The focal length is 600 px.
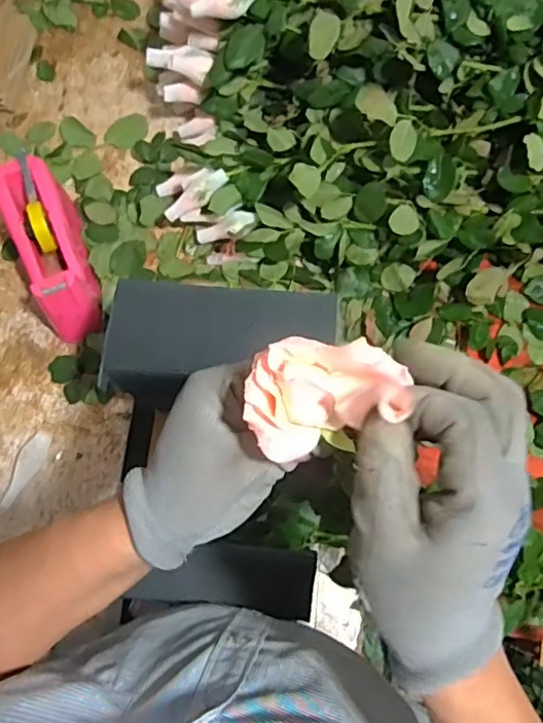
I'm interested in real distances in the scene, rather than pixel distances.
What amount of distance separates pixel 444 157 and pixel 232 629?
0.561 m

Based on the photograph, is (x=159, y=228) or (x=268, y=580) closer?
(x=268, y=580)

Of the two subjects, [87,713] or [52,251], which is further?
[52,251]

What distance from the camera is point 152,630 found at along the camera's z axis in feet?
1.364

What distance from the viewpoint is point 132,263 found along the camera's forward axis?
2.478ft

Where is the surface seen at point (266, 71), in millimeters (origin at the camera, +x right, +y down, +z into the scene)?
(-6, -360, 735)

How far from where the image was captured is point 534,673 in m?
1.282

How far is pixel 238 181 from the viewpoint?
70.8 cm

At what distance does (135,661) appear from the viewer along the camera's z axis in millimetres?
364

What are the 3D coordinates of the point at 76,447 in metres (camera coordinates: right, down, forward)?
(-0.227, 0.100, 0.693)

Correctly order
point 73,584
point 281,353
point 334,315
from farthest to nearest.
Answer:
point 334,315, point 73,584, point 281,353

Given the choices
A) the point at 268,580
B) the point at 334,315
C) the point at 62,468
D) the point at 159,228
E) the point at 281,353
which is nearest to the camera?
the point at 281,353

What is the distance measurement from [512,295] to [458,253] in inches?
4.06

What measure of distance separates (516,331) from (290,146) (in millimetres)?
357

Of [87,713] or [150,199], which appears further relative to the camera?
[150,199]

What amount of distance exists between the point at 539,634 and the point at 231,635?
40.2 centimetres

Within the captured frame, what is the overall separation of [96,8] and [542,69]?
0.629 m

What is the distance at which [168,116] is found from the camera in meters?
0.842

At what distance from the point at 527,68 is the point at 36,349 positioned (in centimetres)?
66.2

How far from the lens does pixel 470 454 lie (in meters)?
0.252

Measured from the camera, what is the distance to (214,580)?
0.474 meters

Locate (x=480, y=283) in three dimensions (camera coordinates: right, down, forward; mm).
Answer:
(250, -94, 714)

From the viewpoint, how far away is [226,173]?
71.0cm
